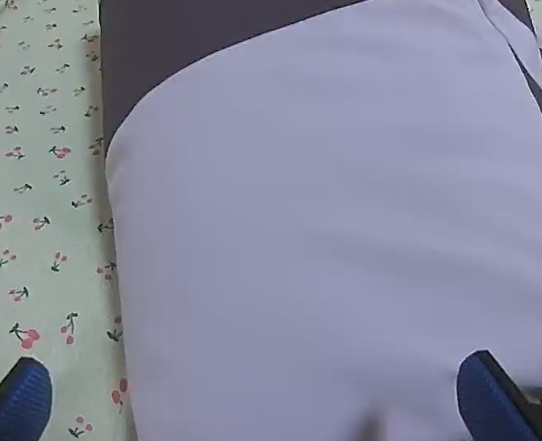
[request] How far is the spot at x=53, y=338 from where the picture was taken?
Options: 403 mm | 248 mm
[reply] 248 mm
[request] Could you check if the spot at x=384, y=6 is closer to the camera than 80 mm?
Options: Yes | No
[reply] No
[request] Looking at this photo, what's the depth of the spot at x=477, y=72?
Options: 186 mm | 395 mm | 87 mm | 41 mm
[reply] 186 mm
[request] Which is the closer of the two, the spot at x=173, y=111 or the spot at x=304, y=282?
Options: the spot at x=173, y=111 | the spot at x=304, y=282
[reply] the spot at x=304, y=282
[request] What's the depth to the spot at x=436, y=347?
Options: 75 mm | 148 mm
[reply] 148 mm
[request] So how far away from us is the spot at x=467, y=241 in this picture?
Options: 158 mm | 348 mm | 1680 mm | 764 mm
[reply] 158 mm
